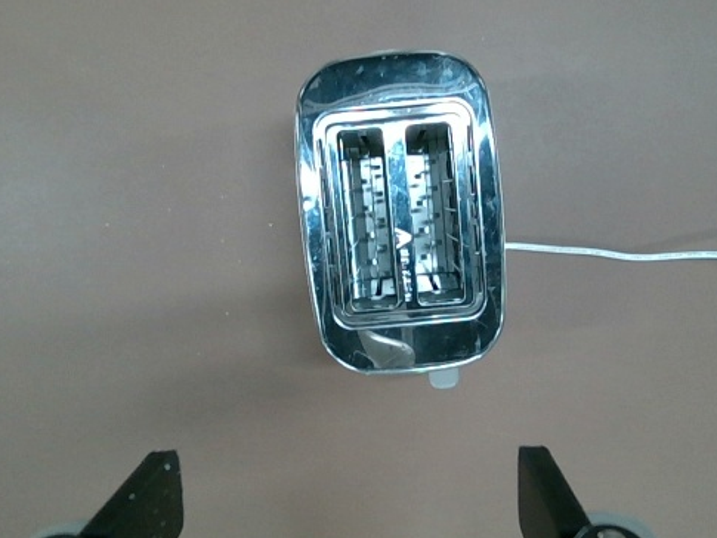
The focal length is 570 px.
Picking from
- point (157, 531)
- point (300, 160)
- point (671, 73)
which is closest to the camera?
point (157, 531)

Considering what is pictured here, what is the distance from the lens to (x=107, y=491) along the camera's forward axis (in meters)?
0.675

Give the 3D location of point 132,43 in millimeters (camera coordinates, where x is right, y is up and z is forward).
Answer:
(-240, 240, 610)

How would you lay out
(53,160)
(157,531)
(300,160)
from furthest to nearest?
(53,160), (300,160), (157,531)

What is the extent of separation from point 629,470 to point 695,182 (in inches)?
12.95

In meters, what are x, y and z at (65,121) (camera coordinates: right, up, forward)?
(-0.315, 0.159, 0.624)

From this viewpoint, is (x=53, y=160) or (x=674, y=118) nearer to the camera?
(x=674, y=118)

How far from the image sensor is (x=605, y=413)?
0.628 m

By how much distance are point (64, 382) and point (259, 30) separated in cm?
44.6

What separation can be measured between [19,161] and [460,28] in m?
0.495

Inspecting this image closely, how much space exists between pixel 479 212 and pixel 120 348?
1.443 ft

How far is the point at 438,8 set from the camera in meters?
0.584

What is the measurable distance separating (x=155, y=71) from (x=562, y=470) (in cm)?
62.6

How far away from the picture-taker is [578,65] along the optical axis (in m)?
0.582

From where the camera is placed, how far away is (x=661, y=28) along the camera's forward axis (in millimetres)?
571

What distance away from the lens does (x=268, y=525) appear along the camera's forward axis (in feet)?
2.197

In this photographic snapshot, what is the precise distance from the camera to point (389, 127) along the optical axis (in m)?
0.424

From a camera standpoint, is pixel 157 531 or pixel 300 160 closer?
pixel 157 531

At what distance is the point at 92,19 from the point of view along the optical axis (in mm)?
609

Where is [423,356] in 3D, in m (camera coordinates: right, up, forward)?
(0.051, -0.068, 0.446)

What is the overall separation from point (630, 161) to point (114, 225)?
0.562 m

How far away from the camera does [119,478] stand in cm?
67.2
